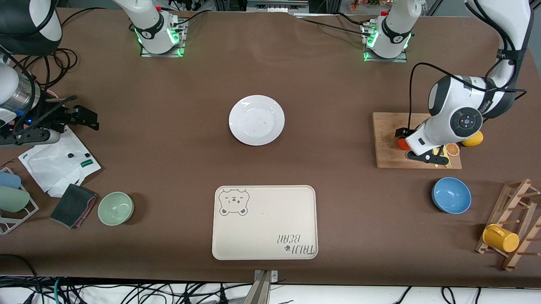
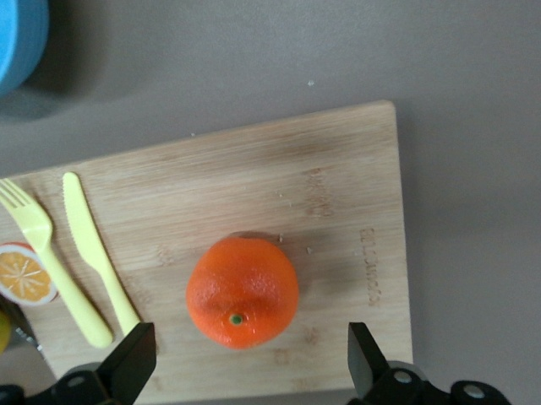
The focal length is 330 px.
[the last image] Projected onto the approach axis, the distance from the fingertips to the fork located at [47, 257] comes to 3.4 in.
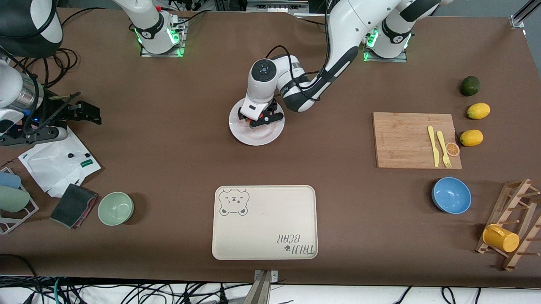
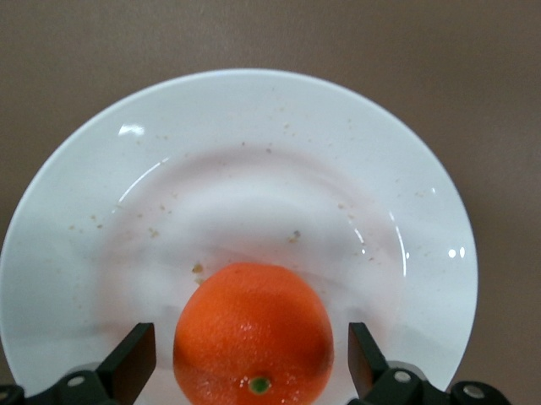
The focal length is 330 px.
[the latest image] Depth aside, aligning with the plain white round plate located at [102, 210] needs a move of 2.8 in to the left and 2.4 in up.
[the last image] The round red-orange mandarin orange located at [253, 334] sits 1.7 in from the gripper's fingertips.
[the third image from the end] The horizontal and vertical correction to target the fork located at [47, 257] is 6.4 in to the left and 0.6 in up.
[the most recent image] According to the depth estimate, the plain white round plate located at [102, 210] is 6.1 in from the camera.
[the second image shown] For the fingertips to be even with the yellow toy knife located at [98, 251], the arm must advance 3.5 in.
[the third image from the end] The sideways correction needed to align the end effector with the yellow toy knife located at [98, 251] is 4.9 in to the left.
